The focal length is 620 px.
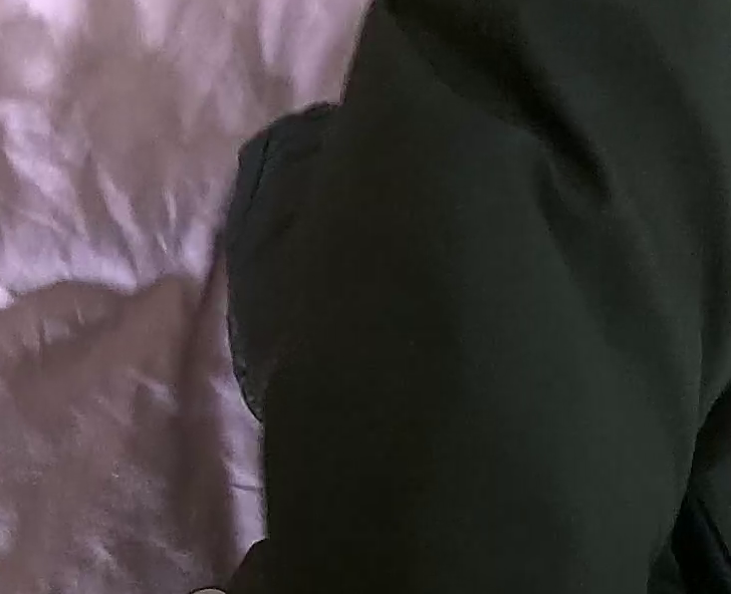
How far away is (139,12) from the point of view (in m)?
0.201

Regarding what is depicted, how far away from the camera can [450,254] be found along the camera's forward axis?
7.7 centimetres

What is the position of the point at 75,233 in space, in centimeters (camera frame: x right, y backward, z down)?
(-8.8, -17.0, -1.9)

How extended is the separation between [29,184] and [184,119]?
6.1 centimetres

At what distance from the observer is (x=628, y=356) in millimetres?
78

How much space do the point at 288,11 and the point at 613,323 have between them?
0.228m

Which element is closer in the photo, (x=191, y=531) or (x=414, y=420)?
(x=414, y=420)

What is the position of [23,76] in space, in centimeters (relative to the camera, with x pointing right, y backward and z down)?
(-11.6, -17.1, -7.0)

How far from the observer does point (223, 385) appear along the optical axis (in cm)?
18.5

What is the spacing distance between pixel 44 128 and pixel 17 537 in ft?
0.385

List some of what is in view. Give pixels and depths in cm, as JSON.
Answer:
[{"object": "black coat", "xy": [545, 283], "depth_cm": 7.6}]

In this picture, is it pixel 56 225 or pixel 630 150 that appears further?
pixel 56 225

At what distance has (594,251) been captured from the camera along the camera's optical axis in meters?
0.079

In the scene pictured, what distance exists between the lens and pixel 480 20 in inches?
3.43

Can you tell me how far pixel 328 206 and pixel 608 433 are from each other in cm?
5.1

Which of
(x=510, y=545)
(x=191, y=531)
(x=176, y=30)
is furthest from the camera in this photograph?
(x=176, y=30)

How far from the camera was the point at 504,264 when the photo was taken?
0.250ft

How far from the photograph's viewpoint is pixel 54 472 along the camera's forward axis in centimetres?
14.5
